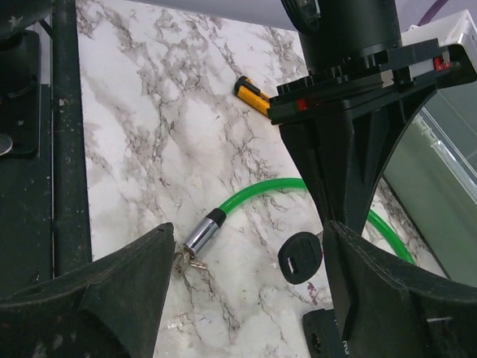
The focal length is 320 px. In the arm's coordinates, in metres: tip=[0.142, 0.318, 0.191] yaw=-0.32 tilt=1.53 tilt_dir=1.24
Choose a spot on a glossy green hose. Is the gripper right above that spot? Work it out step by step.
Glossy green hose: at (277, 184)
Where the gripper would land: (181, 326)
Gap right in the picture ≈ 0.090 m
Gap up in the picture ≈ 0.173 m
Picture right, in the arm's axes = (cos(yaw), sin(yaw)) = (cos(-0.32), sin(-0.32)) = (0.949, -0.315)
Picture up, in the arm's axes = (-sin(yaw), cos(yaw)) = (0.315, 0.949)
Move = gap right × picture right + gap up × picture up = 0.090 × (0.949, -0.315) + 0.173 × (0.315, 0.949) = (0.140, 0.136) m
New position = tip + move = (0.142, 0.318) + (0.140, 0.136) = (0.282, 0.454) m
Distance to move = √(0.140² + 0.136²) = 0.195 m
Lined up (within 0.02 m)? 0.195 ≥ 0.02, so no
